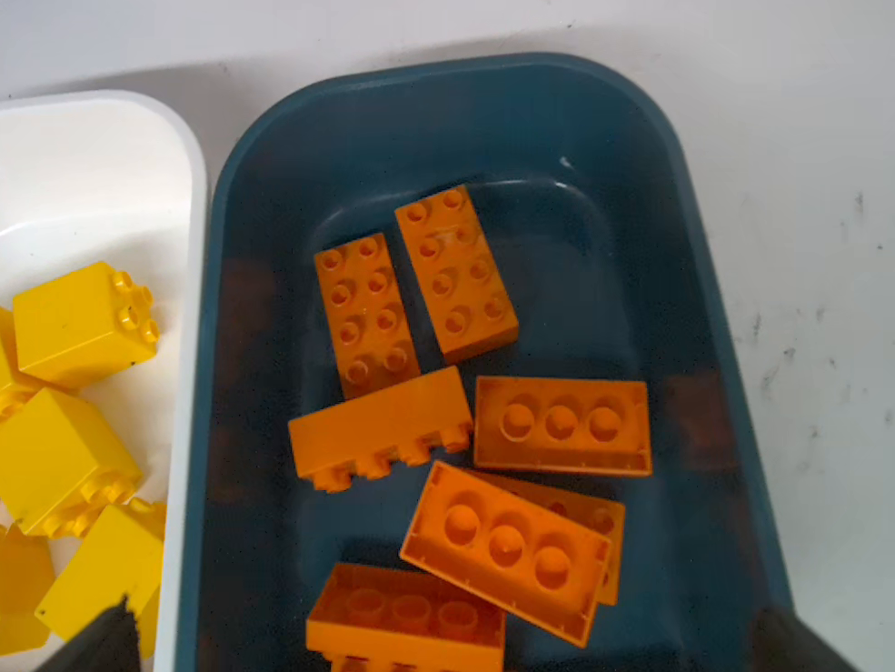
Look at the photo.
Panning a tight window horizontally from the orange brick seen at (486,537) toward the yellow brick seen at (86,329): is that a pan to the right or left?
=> Left.
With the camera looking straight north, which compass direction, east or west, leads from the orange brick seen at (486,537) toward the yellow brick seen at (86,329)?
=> West.
